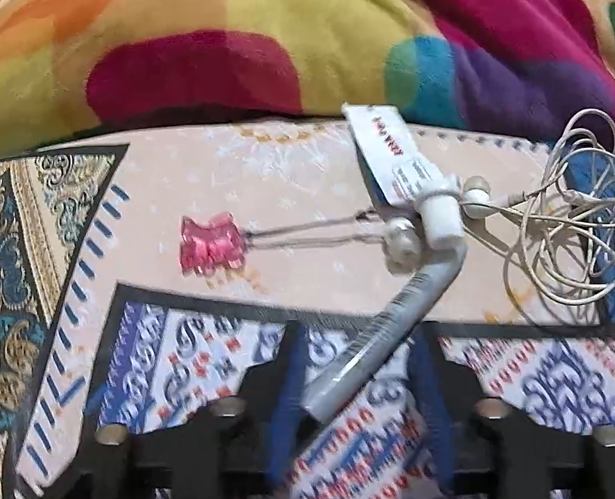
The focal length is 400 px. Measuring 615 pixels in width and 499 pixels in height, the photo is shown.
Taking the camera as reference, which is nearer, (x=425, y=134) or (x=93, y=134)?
(x=425, y=134)

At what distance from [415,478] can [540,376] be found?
2.21 inches

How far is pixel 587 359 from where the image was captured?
115 millimetres

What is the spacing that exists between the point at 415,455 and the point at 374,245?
0.076 m

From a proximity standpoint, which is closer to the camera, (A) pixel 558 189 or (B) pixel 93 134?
(A) pixel 558 189

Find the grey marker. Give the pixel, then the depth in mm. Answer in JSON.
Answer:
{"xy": [379, 334], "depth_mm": 121}

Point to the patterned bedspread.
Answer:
[8,284]

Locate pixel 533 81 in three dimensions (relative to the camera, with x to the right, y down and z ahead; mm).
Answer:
(140, -106, 201)

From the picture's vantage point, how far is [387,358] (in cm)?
12.1

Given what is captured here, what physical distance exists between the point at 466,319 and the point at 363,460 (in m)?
0.060

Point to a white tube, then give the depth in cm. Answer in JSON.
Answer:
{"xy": [406, 168], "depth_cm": 15.1}

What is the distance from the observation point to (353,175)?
161 millimetres

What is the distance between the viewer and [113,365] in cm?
12.3

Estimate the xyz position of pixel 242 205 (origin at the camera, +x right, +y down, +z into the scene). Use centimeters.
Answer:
(-2.6, -1.7, 15.5)

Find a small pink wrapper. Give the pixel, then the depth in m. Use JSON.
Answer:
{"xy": [210, 242], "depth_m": 0.146}

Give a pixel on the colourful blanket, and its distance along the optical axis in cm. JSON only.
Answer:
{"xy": [296, 34], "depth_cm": 20.6}

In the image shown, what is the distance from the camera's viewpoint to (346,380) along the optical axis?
113 millimetres

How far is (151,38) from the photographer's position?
194mm

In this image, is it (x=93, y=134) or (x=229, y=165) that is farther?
(x=93, y=134)

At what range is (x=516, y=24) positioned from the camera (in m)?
0.196

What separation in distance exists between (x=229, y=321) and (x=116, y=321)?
0.145 ft

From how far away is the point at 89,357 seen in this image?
0.124m
